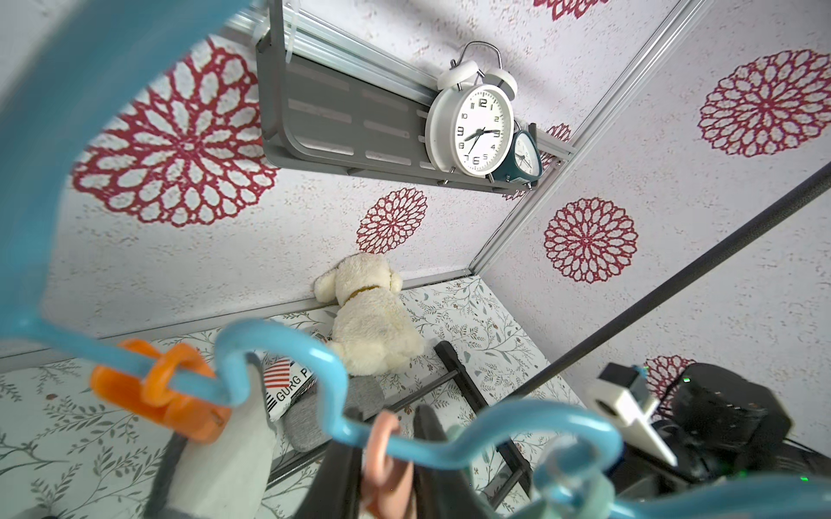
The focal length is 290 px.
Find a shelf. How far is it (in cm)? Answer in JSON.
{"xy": [343, 126], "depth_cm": 31.6}
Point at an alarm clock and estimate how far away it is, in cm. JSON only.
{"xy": [470, 130], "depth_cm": 37.7}
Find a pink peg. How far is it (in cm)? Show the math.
Pixel: (381, 448)
Endpoints: (364, 464), (413, 464)
Span in pixels = 413 - 364 = 49 px
Real span ≈ 1.2 cm
Distance = focal length · real span / span in pixels = 290 · 1.2 / 49 = 7.1 cm
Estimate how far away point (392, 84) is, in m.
0.354
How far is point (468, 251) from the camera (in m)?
0.966
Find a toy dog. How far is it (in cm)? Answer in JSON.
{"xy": [373, 323], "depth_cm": 48.6}
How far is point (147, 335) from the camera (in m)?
0.431
